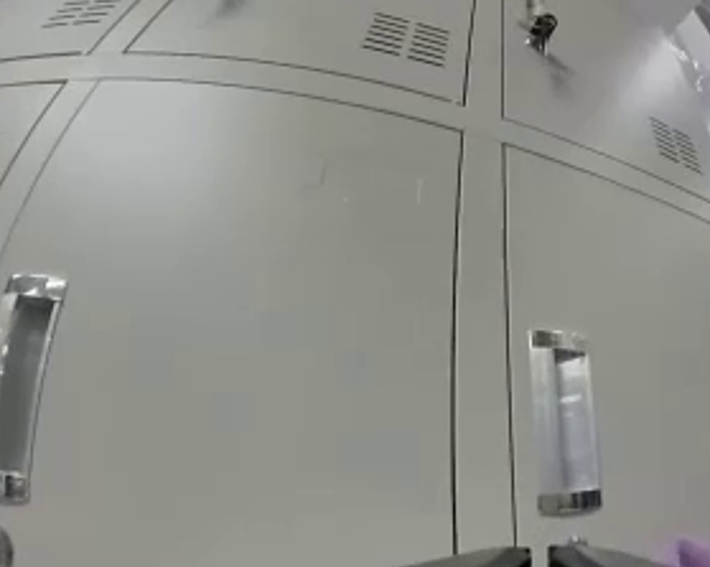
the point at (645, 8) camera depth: 1.01m.
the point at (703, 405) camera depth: 0.18m.
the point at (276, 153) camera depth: 0.25m.
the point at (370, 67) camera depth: 0.29m.
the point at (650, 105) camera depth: 0.34m.
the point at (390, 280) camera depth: 0.21m.
